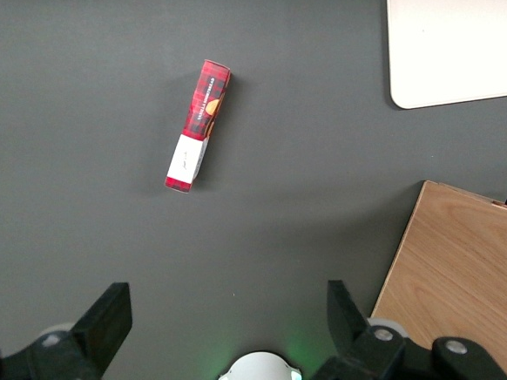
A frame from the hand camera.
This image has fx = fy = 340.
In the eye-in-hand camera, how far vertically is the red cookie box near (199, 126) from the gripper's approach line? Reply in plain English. In the eye-in-hand camera, the up/down gap between the gripper's aim and the red cookie box is 2.6 in up.
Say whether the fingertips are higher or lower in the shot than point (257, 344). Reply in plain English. In the shot, the fingertips appear higher than point (257, 344).
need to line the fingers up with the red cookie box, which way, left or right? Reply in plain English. In the photo, the red cookie box is found to the left of the gripper.
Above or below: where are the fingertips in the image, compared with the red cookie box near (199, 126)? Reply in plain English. In the image, the fingertips are below the red cookie box near (199, 126).
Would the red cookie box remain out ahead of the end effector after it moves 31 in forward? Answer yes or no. No.
